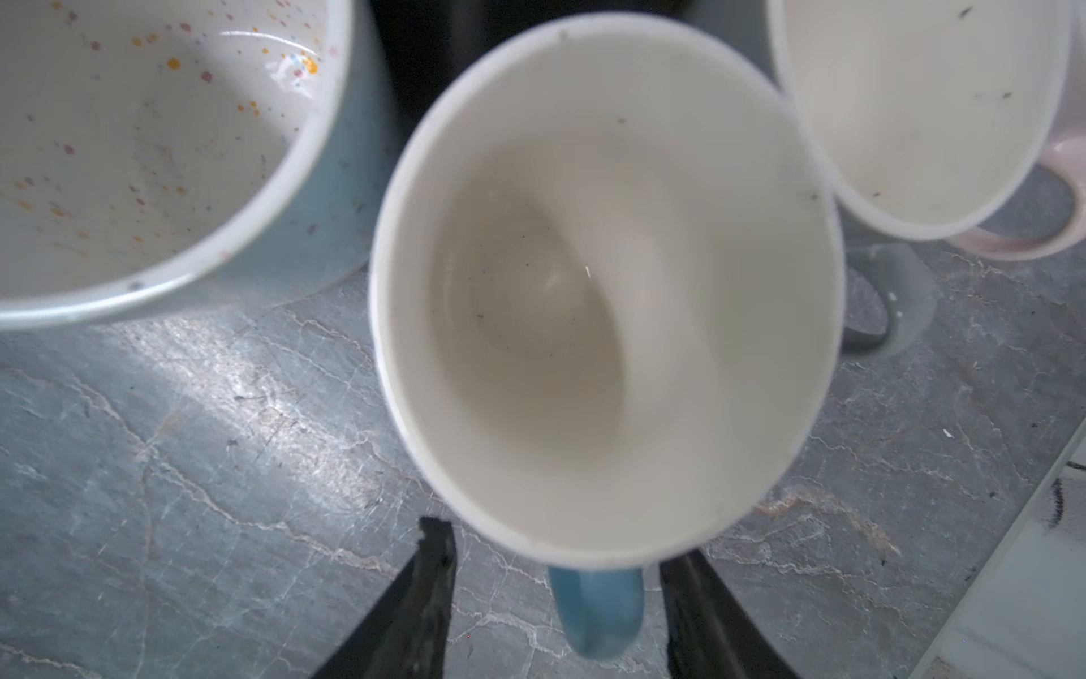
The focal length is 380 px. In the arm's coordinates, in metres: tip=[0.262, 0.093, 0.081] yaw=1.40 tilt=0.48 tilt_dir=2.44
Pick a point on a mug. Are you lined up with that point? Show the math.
Mug: at (201, 137)
Spot straight below the gripper: (508, 441)
Offset right in the picture: about -0.098 m
Offset up in the picture: about 0.106 m
Picture right, in the arm's axes = (cos(yaw), sin(yaw)) = (cos(1.40), sin(1.40)) = (0.170, 0.985)
Picture up, in the arm's axes = (-sin(yaw), cos(yaw)) = (-0.985, 0.170)
Move = offset right * picture right + offset up * picture up = -0.098 * (0.170, 0.985) + 0.106 * (-0.985, 0.170) = (-0.121, -0.079) m
Goal = tip + move = (0.262, 0.093) + (-0.121, -0.079) = (0.141, 0.014) m
Distance to move = sqrt((-0.121)^2 + (-0.079)^2) = 0.145 m
Lined up (within 0.02 m)? 0.145 >= 0.02, so no
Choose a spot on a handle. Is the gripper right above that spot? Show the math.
Handle: at (888, 265)
Spot straight below the gripper: (508, 441)
Offset right in the picture: about 0.083 m
Offset up in the picture: about 0.064 m
Picture right, in the arm's axes = (cos(yaw), sin(yaw)) = (cos(1.40), sin(1.40)) = (0.170, 0.985)
Picture up, in the arm's axes = (-sin(yaw), cos(yaw)) = (-0.985, 0.170)
Move = offset right * picture right + offset up * picture up = 0.083 * (0.170, 0.985) + 0.064 * (-0.985, 0.170) = (-0.049, 0.093) m
Goal = tip + move = (0.262, 0.093) + (-0.049, 0.093) = (0.213, 0.186) m
Distance to move = sqrt((-0.049)^2 + 0.093^2) = 0.105 m
Lined up (within 0.02 m)? 0.105 >= 0.02, so no
